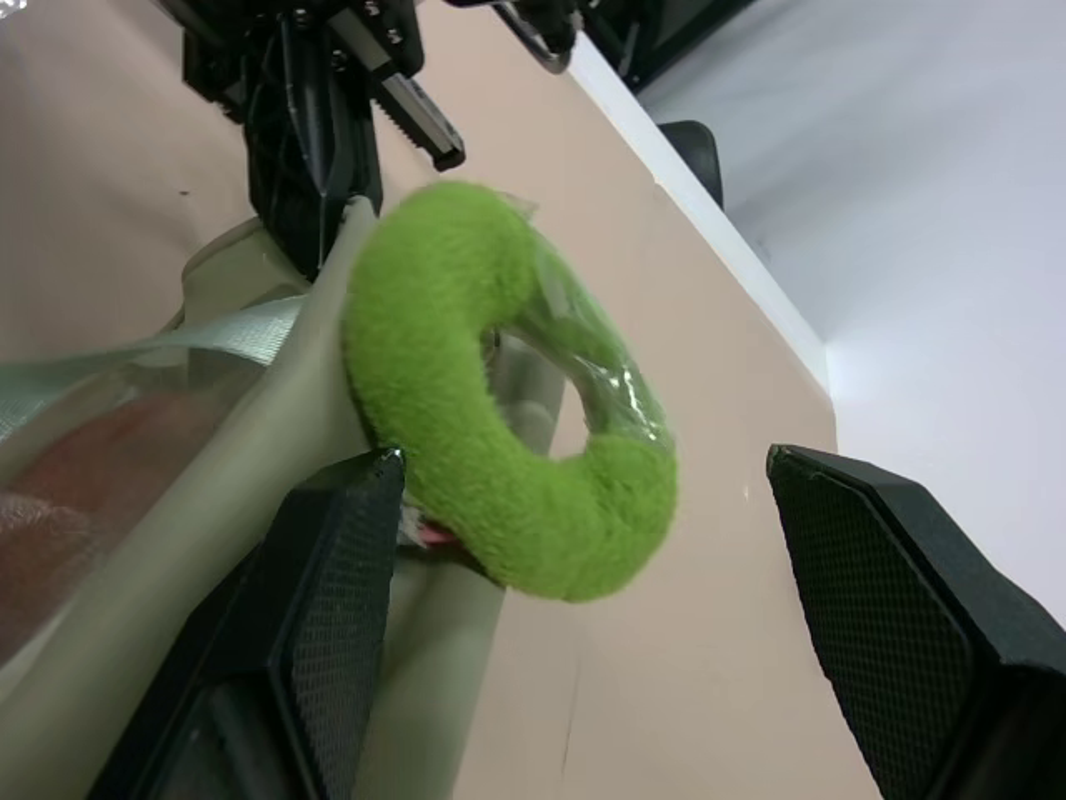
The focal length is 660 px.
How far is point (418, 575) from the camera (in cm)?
12.2
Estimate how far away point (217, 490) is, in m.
0.08
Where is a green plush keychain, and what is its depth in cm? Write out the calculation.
Pixel: (453, 267)
Endpoints: (390, 215), (621, 585)
Apparent size = sqrt((621 - 390)^2 + (585 - 215)^2) = 436 px
Actual size ≈ 7.8 cm
Depth = focal length * actual size / apparent size = 660 * 7.8 / 436 = 11.8 cm
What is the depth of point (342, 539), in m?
0.07
